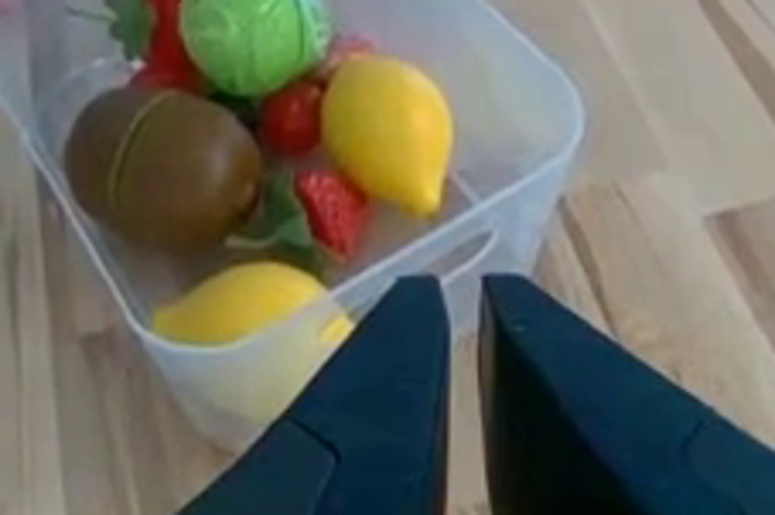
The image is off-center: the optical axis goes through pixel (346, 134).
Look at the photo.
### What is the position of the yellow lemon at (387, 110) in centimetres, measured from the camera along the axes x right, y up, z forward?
(0.6, 0.5, 32.9)

